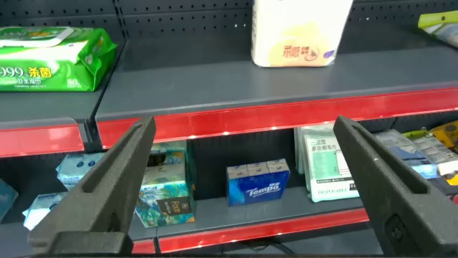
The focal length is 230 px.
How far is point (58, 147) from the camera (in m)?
0.339
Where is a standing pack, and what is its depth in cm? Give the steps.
Pixel: (300, 33)
Edges: (252, 33), (342, 33)
Span in the image = 342 - 252 = 90 px
Actual span ≈ 15.1 cm
Distance from the camera = focal length · actual span / span in the image = 230 · 15.1 / 90 = 38.6 cm
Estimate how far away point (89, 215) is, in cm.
6.9
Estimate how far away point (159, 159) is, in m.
0.549
